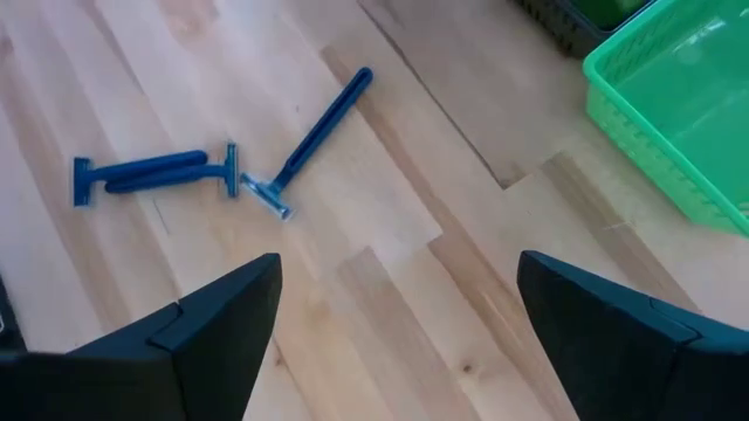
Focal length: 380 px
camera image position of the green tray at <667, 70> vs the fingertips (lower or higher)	Higher.
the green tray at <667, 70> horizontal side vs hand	Right.
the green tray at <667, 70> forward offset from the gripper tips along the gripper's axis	13.8 cm.
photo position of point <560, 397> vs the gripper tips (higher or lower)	Lower.
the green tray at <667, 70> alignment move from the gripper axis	Right by 15.9 cm; up by 5.5 cm.
